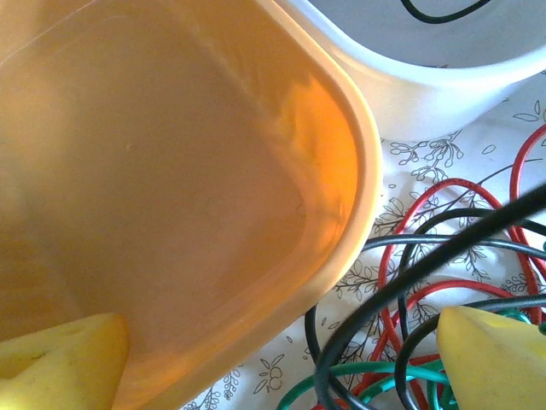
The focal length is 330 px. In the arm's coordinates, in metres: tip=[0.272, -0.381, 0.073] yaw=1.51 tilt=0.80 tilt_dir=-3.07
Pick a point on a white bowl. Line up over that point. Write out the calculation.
White bowl: pixel (491, 49)
Where the gripper would land: (282, 327)
Offset right in the picture ~ 0.101 m
Offset up in the picture ~ 0.127 m
Picture right, in the arm's axes = (cos(yaw), sin(yaw)) = (cos(1.51), sin(1.51)) = (0.061, 0.998)
Picture up, in the arm's axes = (-sin(yaw), cos(yaw)) = (-0.998, 0.061)
Move = offset right * picture right + offset up * picture up = 0.101 * (0.061, 0.998) + 0.127 * (-0.998, 0.061) = (-0.121, 0.109) m
New position = tip + move = (0.272, -0.381) + (-0.121, 0.109) = (0.151, -0.272) m
Distance to move = sqrt((-0.121)**2 + 0.109**2) = 0.163 m
Lined up before the move (within 0.02 m)? 0.163 >= 0.02, so no
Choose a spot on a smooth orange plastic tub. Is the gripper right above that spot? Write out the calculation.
Smooth orange plastic tub: pixel (190, 157)
Where the gripper would land: (282, 327)
Offset right in the picture ~ -0.053 m
Offset up in the picture ~ 0.083 m
Picture right, in the arm's axes = (cos(yaw), sin(yaw)) = (cos(1.51), sin(1.51)) = (0.061, 0.998)
Picture up, in the arm's axes = (-sin(yaw), cos(yaw)) = (-0.998, 0.061)
Move = offset right * picture right + offset up * picture up = -0.053 * (0.061, 0.998) + 0.083 * (-0.998, 0.061) = (-0.086, -0.048) m
New position = tip + move = (0.272, -0.381) + (-0.086, -0.048) = (0.186, -0.429) m
Distance to move = sqrt((-0.086)**2 + (-0.048)**2) = 0.098 m
Lined up (within 0.02 m)? 0.098 >= 0.02, so no
